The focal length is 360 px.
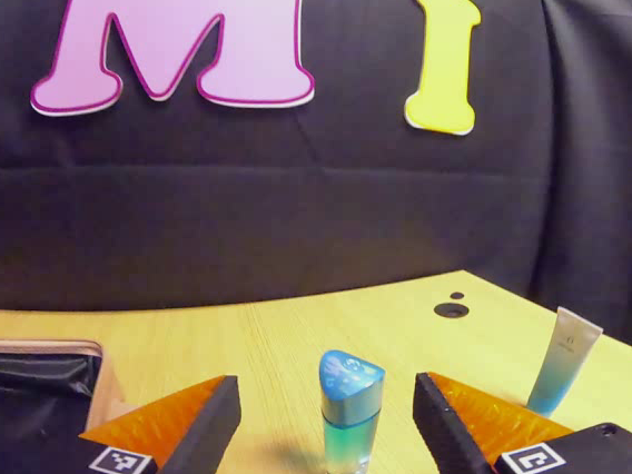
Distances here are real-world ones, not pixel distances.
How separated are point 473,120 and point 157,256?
54.9cm

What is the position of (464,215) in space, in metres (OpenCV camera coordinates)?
(0.260, -0.041, 0.584)

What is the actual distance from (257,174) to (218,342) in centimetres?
24.8

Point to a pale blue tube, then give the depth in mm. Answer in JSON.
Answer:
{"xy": [562, 362], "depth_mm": 232}

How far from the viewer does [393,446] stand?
26.6 cm

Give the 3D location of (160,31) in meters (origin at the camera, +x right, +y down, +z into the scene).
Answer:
(-0.183, -0.268, 0.321)

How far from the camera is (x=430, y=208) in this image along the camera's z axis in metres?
0.553

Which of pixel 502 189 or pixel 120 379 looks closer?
pixel 120 379

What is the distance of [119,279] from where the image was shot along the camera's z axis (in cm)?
44.1

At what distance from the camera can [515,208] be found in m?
0.623

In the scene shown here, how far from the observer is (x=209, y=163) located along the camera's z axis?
41.3 centimetres

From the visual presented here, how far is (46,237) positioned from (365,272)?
0.478 m

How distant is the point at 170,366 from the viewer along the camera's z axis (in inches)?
14.44

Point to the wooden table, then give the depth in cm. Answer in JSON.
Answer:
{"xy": [303, 328], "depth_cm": 46.6}

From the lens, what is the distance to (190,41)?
1.116ft

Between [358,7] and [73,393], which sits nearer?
[73,393]

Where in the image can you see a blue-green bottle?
(351, 423)

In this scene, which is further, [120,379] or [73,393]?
[120,379]

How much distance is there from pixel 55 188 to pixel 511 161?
0.738 metres

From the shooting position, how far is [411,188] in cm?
52.7
